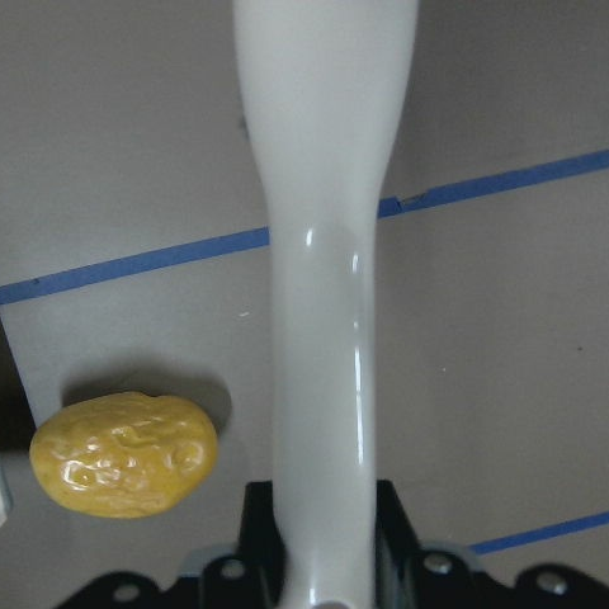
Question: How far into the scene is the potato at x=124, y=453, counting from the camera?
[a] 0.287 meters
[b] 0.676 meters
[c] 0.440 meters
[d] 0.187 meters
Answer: a

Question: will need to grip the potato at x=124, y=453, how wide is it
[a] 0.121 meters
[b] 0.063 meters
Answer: b

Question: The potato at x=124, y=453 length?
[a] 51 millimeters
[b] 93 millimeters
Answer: b

